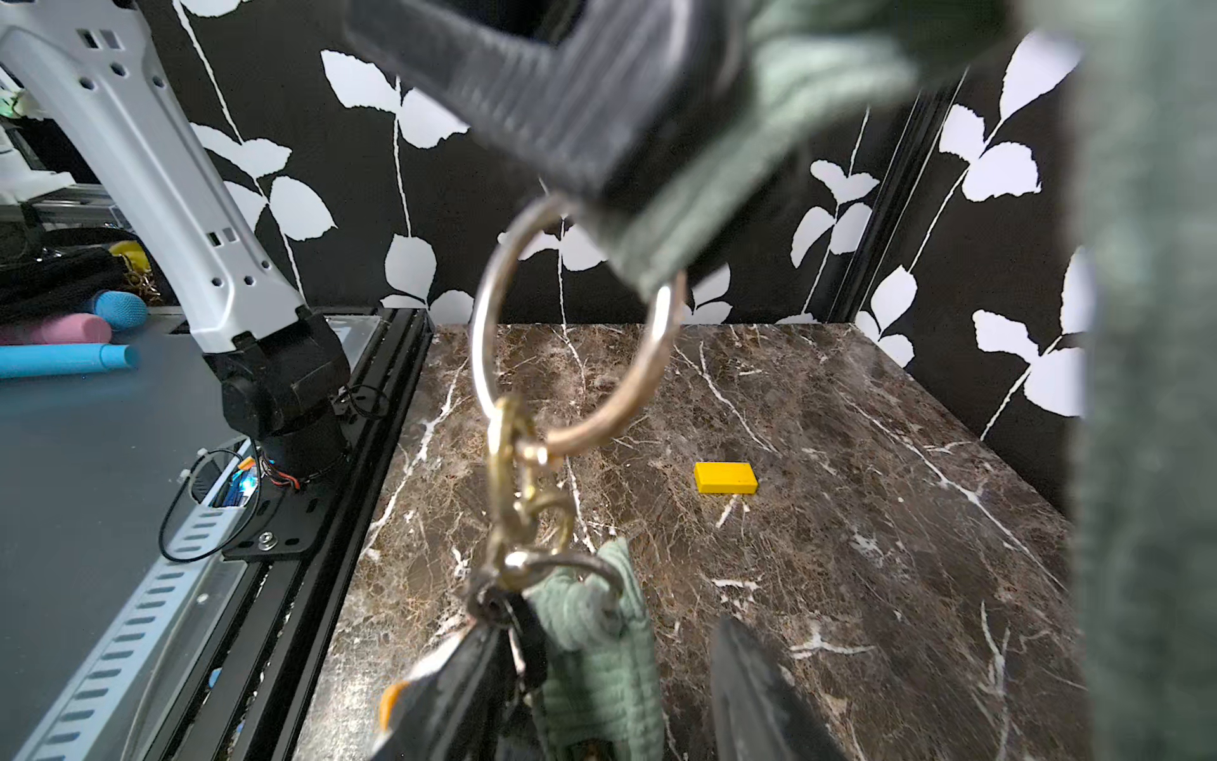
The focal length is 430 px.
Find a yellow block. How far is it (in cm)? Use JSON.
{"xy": [720, 477], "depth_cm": 43.6}
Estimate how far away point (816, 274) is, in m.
0.724
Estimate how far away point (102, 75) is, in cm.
24.2
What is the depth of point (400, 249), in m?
0.622
